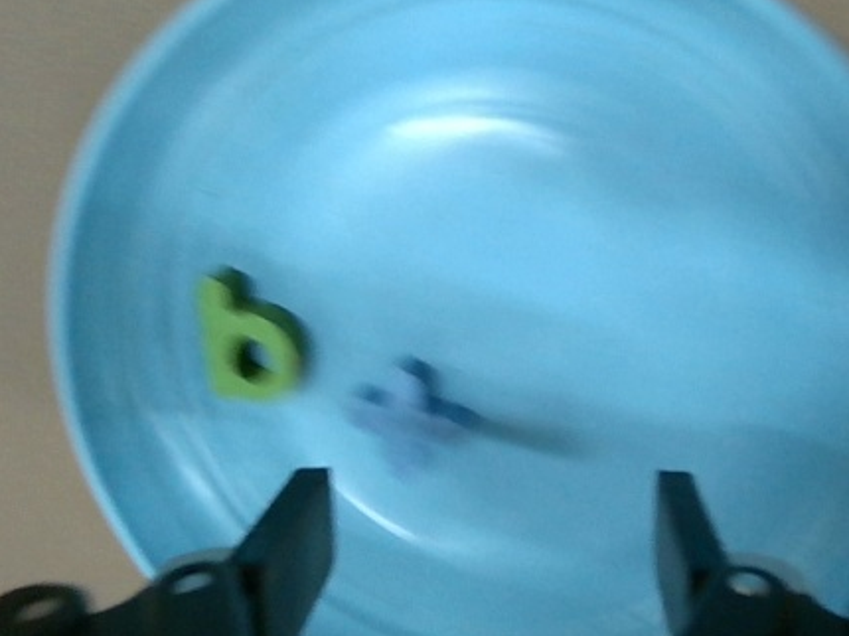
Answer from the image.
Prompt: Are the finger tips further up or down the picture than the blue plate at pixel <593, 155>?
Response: The finger tips are further down in the picture.

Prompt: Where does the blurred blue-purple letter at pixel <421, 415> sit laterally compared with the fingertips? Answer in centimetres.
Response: Around 1.9 cm left.

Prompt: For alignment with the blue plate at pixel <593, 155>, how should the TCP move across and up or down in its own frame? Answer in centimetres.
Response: To center the blue plate at pixel <593, 155> on the tool axis, the gripper moves 2.2 cm right and 8.1 cm up.

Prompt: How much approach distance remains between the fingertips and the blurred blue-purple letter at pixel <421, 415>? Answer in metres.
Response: The blurred blue-purple letter at pixel <421, 415> is 0.028 m ahead.

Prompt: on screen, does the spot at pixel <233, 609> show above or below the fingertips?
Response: The spot at pixel <233, 609> appears below the fingertips in the picture.

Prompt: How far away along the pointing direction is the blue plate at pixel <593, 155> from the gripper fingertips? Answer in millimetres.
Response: The blue plate at pixel <593, 155>: 14 mm.

